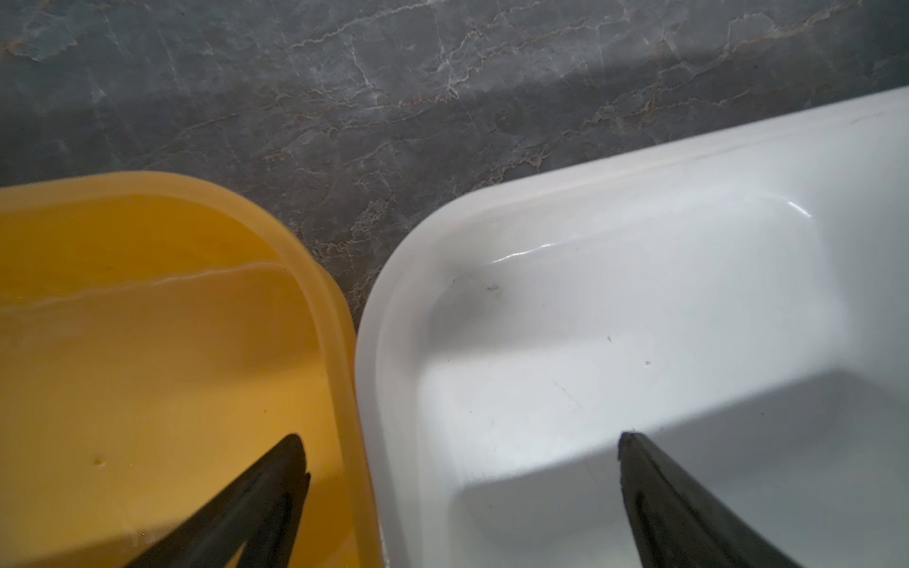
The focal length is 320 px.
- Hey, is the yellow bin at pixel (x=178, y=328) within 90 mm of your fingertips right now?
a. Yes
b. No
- b. No
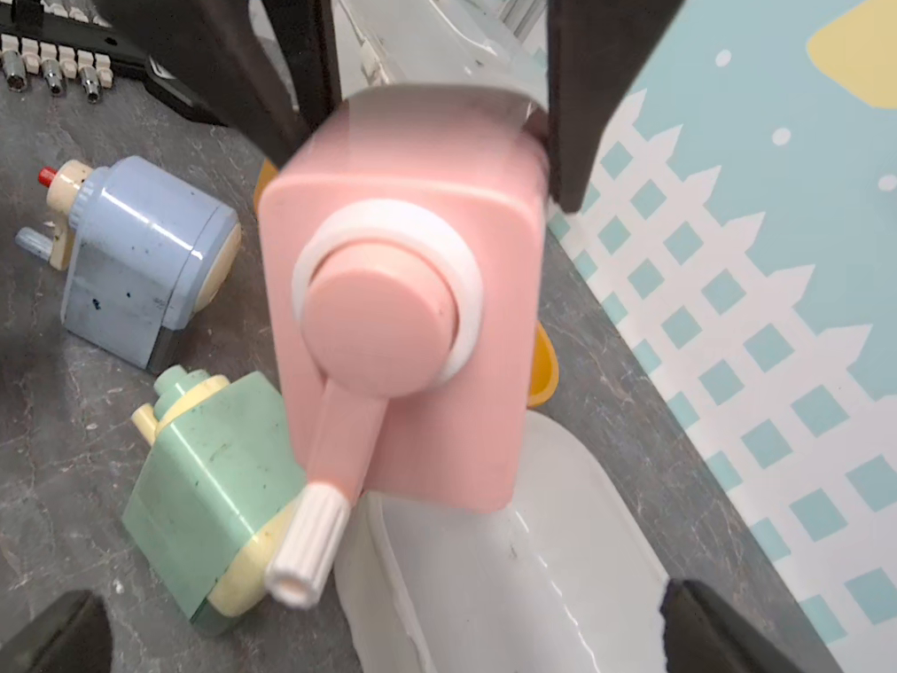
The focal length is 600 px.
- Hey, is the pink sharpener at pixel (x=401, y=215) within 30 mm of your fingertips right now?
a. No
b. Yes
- a. No
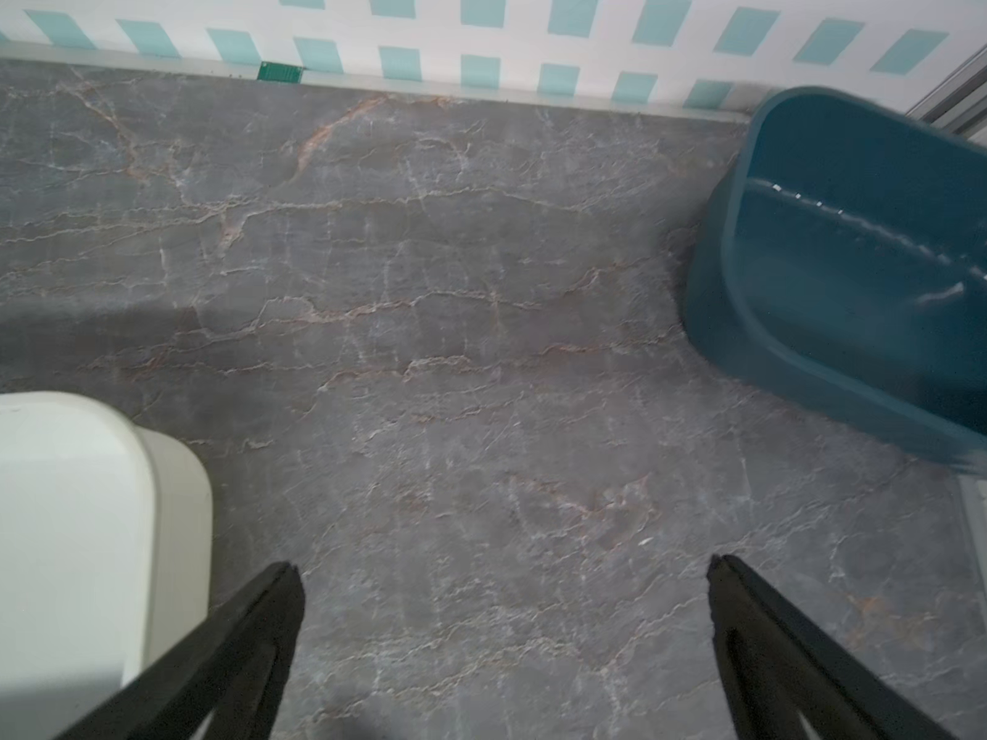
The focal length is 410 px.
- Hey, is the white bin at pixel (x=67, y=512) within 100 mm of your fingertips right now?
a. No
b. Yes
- a. No
